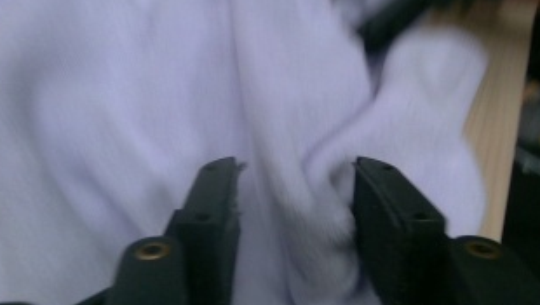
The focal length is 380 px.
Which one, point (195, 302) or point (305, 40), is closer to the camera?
point (195, 302)

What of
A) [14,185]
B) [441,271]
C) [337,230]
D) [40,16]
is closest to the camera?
[441,271]

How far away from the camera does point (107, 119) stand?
0.150 meters

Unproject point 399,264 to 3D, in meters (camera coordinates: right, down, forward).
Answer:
(0.025, 0.022, 0.074)

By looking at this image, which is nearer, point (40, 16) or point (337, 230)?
point (337, 230)

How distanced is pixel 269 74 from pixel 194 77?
42 mm

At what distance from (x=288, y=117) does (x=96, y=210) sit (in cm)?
7.5

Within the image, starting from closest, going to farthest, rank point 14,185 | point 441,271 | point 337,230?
point 441,271, point 337,230, point 14,185

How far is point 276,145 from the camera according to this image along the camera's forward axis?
120 millimetres

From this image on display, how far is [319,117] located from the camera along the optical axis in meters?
0.142

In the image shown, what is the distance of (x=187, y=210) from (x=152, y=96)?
0.100 m

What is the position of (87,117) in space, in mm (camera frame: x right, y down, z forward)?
(-74, -14, 151)

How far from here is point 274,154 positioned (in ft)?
0.384

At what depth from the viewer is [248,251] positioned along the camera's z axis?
0.117 metres

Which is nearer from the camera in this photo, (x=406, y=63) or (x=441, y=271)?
(x=441, y=271)

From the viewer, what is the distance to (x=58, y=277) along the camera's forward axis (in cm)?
11.1

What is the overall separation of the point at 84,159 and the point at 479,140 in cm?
20.7

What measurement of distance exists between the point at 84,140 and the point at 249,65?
70mm

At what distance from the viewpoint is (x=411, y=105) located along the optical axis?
15.7cm

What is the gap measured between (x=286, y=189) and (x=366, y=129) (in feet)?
0.156

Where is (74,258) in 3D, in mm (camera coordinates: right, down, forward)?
(-63, 34, 118)

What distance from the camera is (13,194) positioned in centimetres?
12.4

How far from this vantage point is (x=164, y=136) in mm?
154
